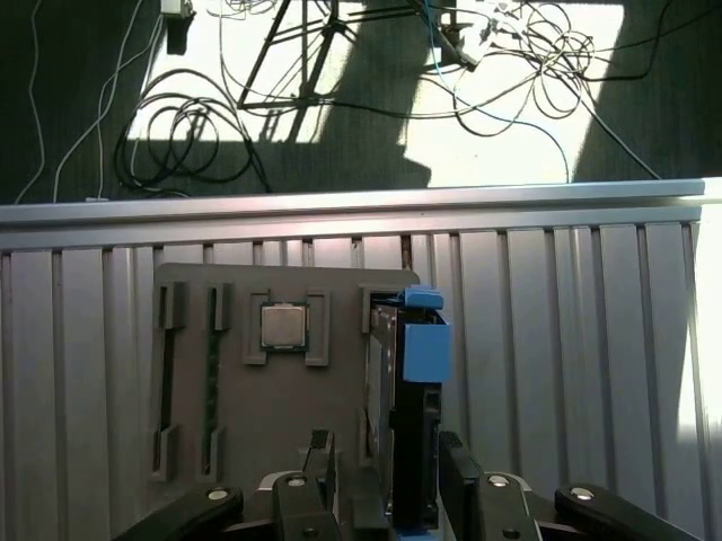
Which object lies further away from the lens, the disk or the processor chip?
the processor chip
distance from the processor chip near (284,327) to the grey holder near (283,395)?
2.1 inches
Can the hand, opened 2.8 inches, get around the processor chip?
yes
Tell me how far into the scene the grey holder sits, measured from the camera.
13.6 inches
